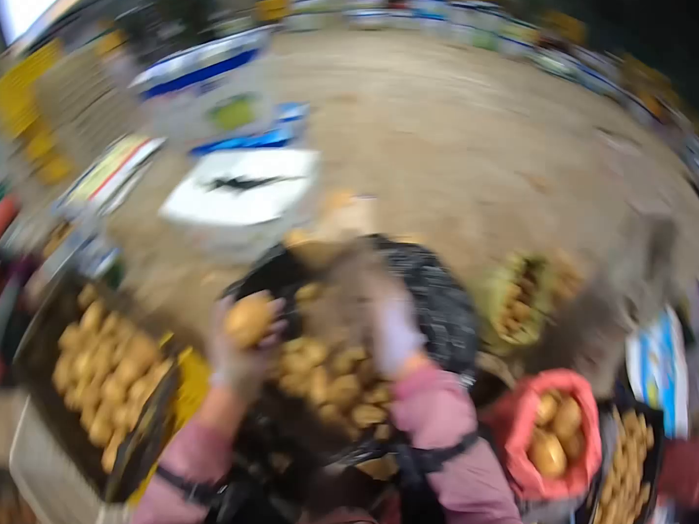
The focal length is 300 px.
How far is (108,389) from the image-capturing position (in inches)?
21.26

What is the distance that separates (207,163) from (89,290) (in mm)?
614

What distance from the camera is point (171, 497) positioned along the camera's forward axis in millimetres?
226

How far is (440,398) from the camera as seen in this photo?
0.311m

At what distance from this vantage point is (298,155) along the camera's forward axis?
0.974 metres

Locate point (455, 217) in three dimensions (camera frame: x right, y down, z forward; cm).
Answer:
(48.6, -20.8, 131.9)

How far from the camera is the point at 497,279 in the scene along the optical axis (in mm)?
837

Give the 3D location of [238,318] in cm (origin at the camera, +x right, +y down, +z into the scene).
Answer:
(-14.5, 7.4, 37.0)

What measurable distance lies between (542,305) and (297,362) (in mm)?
769

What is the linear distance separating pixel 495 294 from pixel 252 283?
0.813 meters

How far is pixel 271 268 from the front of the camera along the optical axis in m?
1.035

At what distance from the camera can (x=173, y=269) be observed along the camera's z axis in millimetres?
1174

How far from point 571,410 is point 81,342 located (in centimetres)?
135.0

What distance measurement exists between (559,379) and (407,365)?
16.79 inches

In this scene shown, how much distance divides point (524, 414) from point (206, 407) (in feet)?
1.779

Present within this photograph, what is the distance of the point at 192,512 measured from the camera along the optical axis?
0.228 meters

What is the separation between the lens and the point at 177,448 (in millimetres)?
274

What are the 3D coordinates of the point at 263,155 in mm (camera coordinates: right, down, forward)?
(-292, -376, 977)
